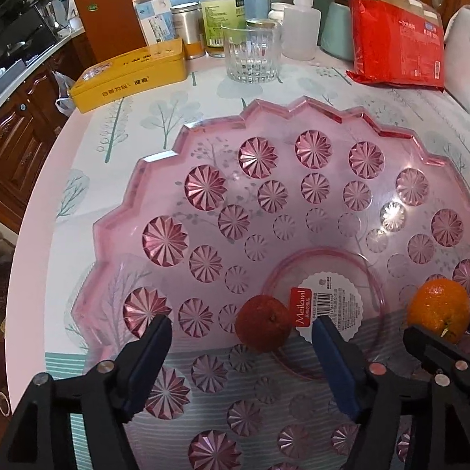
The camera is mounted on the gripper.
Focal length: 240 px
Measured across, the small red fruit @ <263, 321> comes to 3.2 centimetres.
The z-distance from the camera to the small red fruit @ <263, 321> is 13.0 centimetres.
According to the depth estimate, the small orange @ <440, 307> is 10.4 centimetres from the camera.
